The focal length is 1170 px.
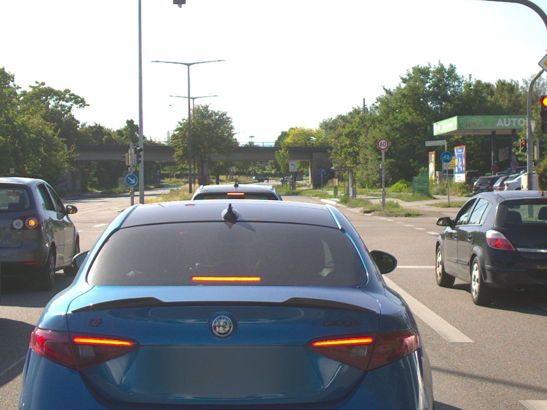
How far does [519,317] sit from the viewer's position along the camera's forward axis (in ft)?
44.5

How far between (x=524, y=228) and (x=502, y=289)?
0.84 meters

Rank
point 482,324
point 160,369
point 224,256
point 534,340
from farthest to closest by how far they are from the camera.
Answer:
point 482,324 → point 534,340 → point 224,256 → point 160,369

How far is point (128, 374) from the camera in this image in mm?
4653

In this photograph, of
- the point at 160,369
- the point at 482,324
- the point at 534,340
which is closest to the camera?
the point at 160,369

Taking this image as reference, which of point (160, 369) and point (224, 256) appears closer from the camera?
point (160, 369)

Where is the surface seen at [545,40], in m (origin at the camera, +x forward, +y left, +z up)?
(24.57, -5.71, 3.43)

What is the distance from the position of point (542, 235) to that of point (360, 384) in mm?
9851

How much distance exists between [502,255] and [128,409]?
998 centimetres

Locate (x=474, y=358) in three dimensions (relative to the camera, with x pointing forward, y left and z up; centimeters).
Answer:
(1027, -176, -134)

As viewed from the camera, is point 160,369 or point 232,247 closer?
point 160,369

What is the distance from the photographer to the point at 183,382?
4.59m

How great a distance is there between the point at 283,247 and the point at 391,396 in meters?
0.93

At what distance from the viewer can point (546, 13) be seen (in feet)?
80.5

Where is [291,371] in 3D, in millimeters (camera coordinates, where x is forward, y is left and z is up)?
(4641, -72, -656)

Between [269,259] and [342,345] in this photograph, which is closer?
[342,345]

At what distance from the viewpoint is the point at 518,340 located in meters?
11.5

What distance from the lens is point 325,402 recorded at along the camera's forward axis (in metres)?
4.64

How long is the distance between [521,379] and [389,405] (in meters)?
4.85

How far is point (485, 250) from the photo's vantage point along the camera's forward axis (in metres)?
14.3

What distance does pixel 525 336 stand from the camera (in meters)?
11.9

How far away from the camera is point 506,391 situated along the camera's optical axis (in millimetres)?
8753

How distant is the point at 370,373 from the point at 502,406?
12.6 ft
